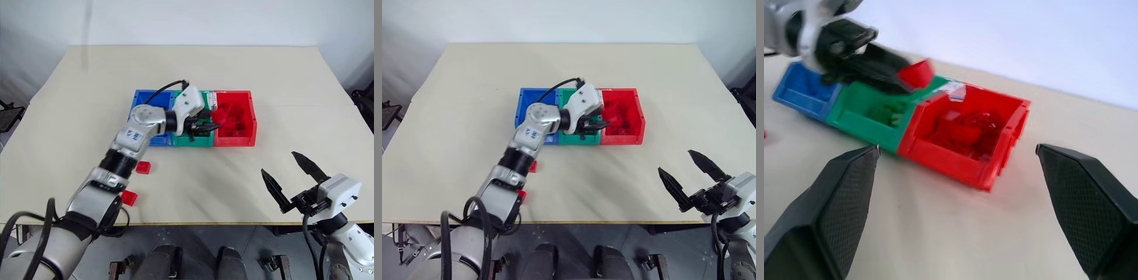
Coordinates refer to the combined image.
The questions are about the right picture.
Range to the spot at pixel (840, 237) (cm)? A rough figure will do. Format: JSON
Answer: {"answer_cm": 6}
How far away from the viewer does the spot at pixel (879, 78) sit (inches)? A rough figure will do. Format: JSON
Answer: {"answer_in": 9}
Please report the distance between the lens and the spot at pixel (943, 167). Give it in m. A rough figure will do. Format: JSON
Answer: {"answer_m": 0.27}
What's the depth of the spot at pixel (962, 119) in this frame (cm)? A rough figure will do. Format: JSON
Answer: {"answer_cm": 34}
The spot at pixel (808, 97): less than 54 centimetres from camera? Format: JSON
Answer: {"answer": true}
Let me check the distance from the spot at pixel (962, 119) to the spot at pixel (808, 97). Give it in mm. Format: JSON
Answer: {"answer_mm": 232}
